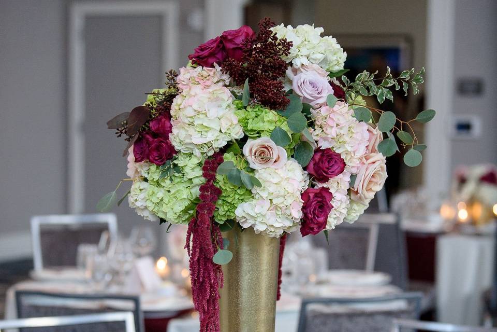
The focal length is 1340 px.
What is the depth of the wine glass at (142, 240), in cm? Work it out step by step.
Opposite edges: (142, 226), (142, 256)
Real span ≈ 9.6 cm
Span in the image = 256 − 226 = 30 px
Distance = focal length × real span ÷ span in the image = 1340 × 9.6 ÷ 30 = 428.8 cm
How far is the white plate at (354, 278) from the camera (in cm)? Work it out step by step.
Opposite edges: (317, 277), (391, 278)
Real span ≈ 23.5 cm
Span in the image = √((391 − 317)² + (278 − 277)²) = 74 px
Distance = focal length × real span ÷ span in the image = 1340 × 23.5 ÷ 74 = 425.5 cm
